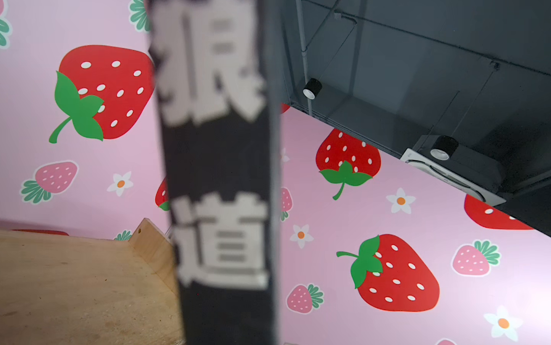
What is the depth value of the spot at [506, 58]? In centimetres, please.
Maybe 263.5 cm.
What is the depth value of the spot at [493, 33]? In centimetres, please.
Maybe 253.3 cm.
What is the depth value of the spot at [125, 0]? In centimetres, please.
Maybe 40.0 cm.
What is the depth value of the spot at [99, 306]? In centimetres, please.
Maybe 25.3 cm.
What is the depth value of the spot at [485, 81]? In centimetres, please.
Maybe 287.9 cm.
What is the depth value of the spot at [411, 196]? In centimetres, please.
Maybe 70.1 cm.
